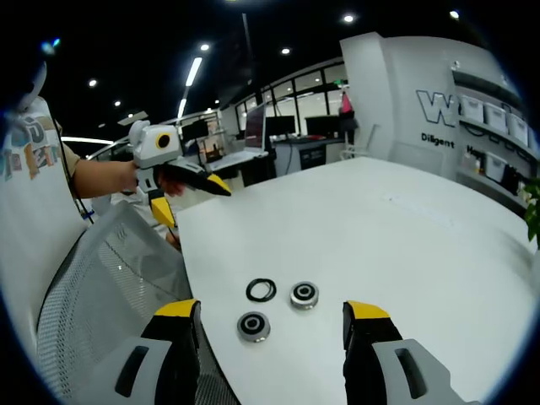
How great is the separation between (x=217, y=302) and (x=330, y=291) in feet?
0.580

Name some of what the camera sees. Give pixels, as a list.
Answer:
- grey mesh chair (110,279)

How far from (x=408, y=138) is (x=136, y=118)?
5.039m

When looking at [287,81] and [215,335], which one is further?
[287,81]

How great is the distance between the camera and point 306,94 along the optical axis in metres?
3.127

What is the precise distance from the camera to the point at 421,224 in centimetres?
34.1

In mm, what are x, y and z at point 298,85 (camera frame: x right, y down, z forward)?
(576, -2828, 3166)

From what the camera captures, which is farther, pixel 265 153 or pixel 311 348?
pixel 265 153

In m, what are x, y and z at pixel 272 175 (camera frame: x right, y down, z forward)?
(0.000, -0.200, 0.930)

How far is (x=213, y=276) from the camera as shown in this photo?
0.987 feet

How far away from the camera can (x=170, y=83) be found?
2393mm

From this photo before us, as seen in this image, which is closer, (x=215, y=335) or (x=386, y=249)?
(x=215, y=335)

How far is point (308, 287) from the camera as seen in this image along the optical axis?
0.238 meters

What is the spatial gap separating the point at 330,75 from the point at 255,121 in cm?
294.2

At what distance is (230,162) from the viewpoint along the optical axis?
0.731 metres

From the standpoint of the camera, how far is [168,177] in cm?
27.4

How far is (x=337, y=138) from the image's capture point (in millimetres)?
2117

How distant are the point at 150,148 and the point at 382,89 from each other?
2.397 metres
